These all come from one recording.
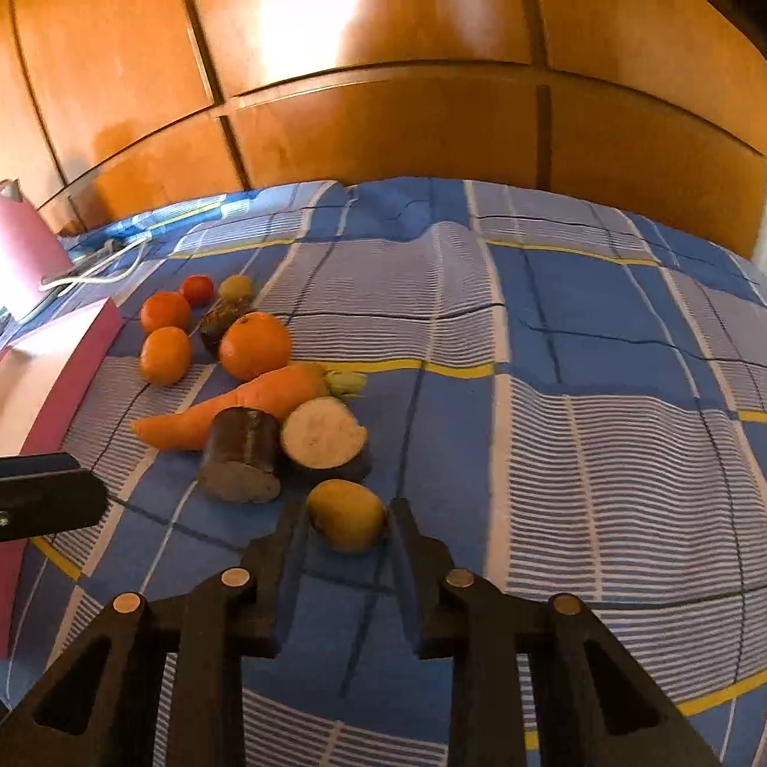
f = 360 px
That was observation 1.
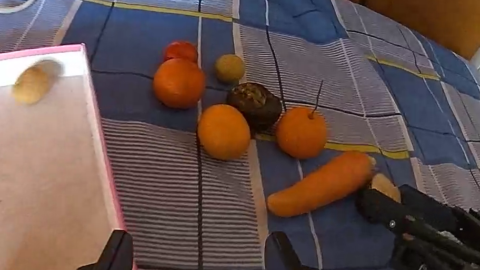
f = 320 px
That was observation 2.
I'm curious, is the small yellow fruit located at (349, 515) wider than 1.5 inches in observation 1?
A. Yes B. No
B
